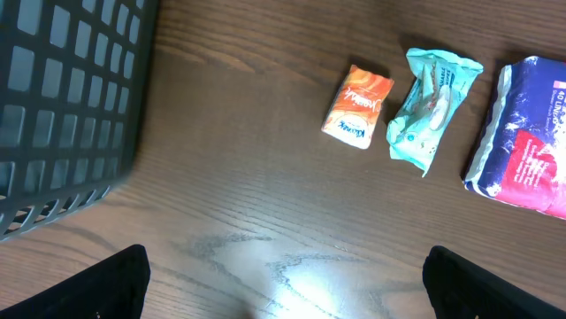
Input: After a 180-degree roll of the camera about its lens axis, is the little orange packet seen at column 352, row 115 pictured to the right or left of the teal wrapper packet seen at column 445, row 72?
Output: right
Input: In a photo editor, should I drag the little orange packet seen at column 352, row 115 right or left to bring it horizontally closer to the teal wrapper packet seen at column 445, row 72?
Output: right
